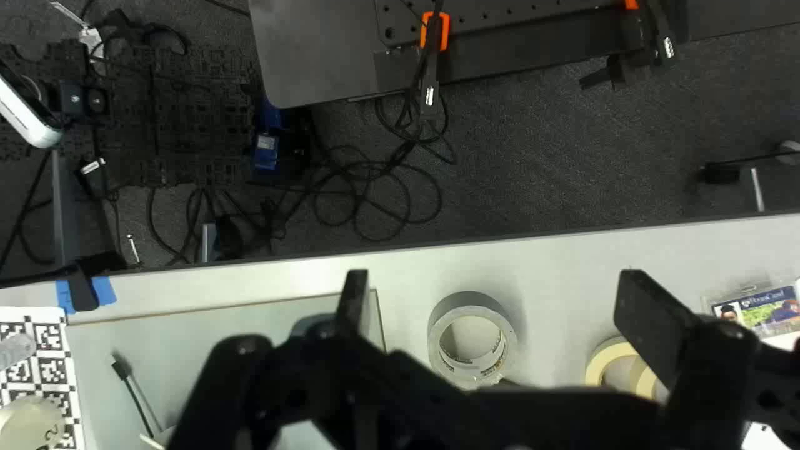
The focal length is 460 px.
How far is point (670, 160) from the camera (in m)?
1.262
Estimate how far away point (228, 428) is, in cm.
8.4
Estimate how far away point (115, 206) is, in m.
1.448
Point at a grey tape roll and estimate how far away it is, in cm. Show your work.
Location: (470, 374)
Edges: (428, 340), (517, 340)
Size in pixels = 517 - 428 = 89 px
Real size ≈ 10.1 cm
Distance from the camera = focal length × real size / size in pixels = 460 × 10.1 / 89 = 52.2 cm
